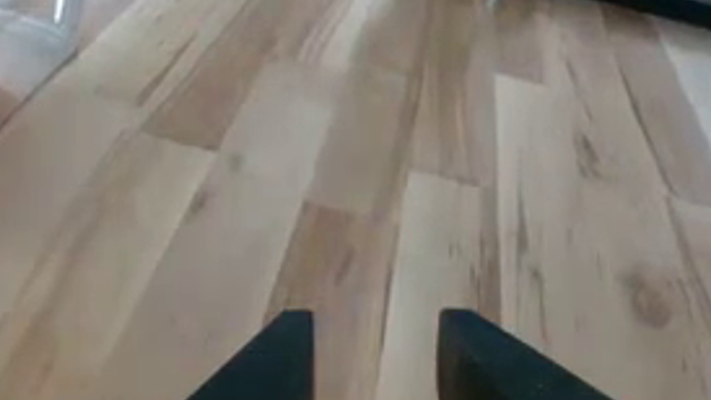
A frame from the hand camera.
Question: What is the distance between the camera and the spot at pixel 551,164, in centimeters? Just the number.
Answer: 45.0

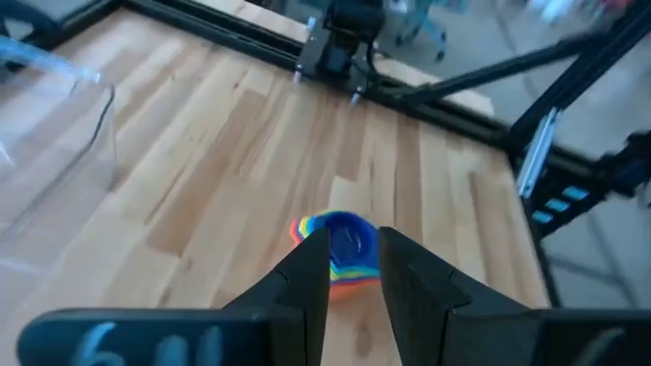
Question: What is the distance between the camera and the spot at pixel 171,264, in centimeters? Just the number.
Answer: 31.7

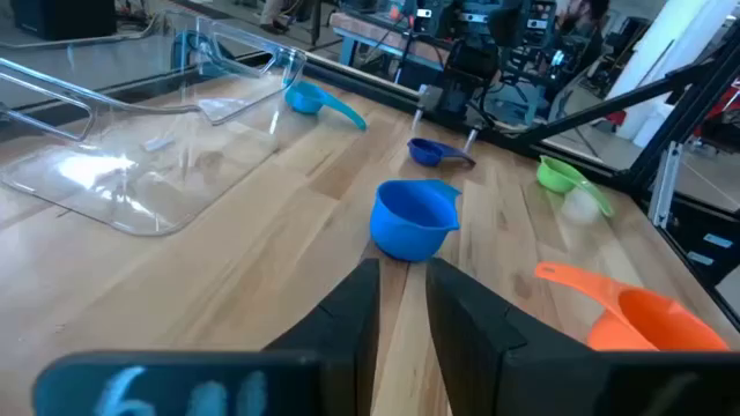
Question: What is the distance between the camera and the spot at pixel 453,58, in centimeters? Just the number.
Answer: 64.9

